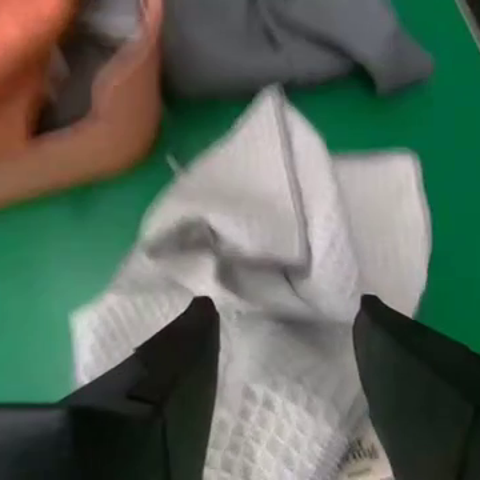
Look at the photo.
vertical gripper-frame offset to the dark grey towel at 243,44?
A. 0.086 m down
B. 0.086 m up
B
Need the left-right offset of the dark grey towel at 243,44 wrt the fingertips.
0.013 m left
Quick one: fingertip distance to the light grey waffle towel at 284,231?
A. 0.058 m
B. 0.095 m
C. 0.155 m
C
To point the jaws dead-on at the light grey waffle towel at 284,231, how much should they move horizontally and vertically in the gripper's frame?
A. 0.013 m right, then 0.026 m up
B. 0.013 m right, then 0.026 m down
B
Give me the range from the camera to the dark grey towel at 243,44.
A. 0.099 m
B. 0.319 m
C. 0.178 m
B
